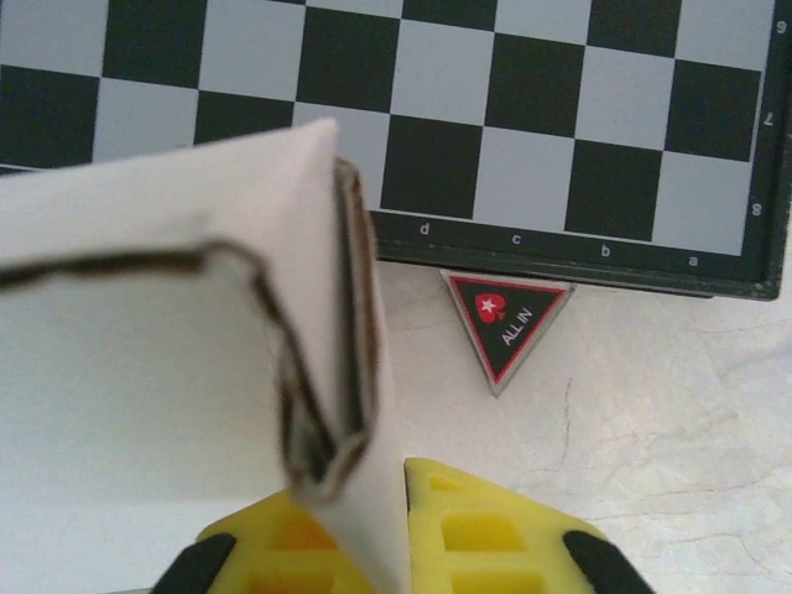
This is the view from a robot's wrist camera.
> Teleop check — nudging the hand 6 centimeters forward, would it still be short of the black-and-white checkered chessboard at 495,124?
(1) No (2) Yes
2
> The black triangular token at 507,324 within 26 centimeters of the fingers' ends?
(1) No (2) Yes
2
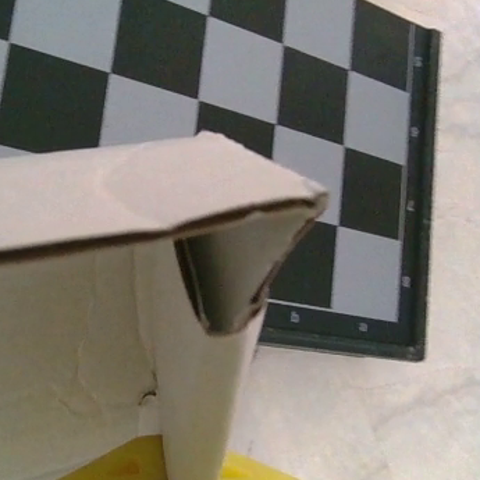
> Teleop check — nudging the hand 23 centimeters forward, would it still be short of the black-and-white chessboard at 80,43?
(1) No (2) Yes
1
